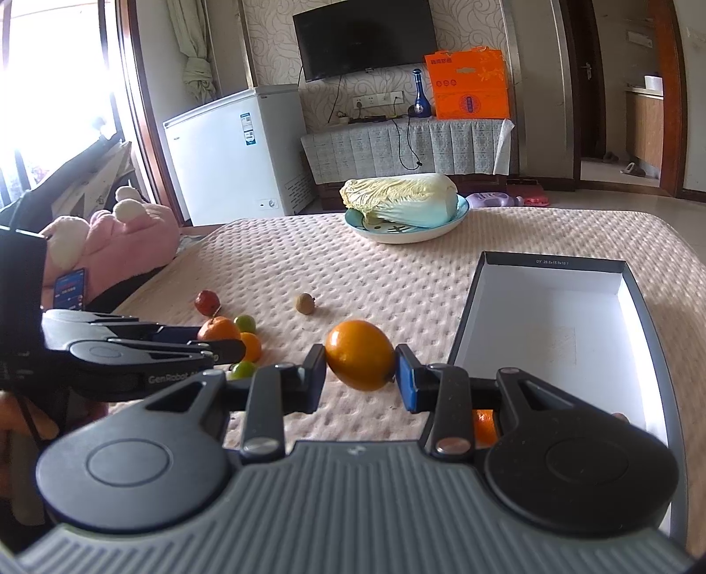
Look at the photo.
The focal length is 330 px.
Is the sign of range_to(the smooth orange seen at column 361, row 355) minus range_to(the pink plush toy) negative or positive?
negative
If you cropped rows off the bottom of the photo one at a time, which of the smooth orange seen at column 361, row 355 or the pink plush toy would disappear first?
the smooth orange
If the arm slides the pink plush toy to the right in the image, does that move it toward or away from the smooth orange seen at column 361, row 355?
toward
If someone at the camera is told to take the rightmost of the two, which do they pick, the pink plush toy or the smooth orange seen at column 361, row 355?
the smooth orange
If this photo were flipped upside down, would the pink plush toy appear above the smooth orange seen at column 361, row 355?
no
